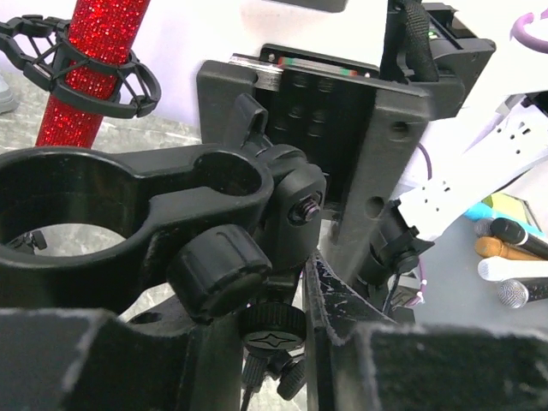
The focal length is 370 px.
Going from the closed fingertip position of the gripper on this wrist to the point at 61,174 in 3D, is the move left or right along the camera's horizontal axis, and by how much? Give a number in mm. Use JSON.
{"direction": "left", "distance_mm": 44}

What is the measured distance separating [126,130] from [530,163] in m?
0.591

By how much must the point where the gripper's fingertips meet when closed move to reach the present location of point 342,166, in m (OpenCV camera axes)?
(0.028, -0.036, 0.012)

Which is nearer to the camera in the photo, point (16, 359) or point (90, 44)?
point (16, 359)

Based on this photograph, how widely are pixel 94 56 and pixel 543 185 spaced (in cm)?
125.2

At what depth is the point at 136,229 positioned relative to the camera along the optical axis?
0.252 feet

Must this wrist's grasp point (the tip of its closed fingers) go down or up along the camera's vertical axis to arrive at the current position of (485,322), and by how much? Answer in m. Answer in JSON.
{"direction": "down", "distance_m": 0.185}

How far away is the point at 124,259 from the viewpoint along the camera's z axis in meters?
0.063

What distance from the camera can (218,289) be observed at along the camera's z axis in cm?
6.3

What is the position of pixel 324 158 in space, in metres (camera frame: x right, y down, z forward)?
(0.023, -0.020, 0.162)

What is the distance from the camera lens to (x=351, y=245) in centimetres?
15.6

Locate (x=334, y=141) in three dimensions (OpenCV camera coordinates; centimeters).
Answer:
(2.6, -2.7, 15.6)

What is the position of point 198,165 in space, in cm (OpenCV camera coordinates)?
(-1.6, -0.9, 8.1)

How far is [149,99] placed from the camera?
0.937ft

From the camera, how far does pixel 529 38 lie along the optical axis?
26.2cm

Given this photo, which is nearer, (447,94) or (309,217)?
(309,217)

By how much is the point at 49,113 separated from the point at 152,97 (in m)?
0.080

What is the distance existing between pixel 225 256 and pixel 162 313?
19 millimetres

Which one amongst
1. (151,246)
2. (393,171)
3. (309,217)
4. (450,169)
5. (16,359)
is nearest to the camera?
(16,359)

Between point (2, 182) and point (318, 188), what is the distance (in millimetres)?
67

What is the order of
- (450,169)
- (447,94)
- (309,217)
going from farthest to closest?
(450,169)
(447,94)
(309,217)

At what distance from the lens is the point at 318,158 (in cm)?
16.2

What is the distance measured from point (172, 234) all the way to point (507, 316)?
29.57 inches

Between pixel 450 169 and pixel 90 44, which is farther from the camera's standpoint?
pixel 450 169

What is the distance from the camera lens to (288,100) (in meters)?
0.150

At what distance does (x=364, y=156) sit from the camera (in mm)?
142

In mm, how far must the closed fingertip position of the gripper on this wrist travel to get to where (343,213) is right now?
31
